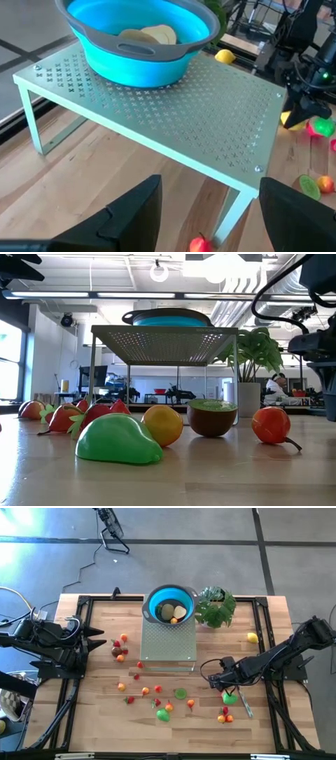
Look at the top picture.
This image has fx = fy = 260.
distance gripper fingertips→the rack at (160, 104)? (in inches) The rack at (160, 104) is 9.2 in away.
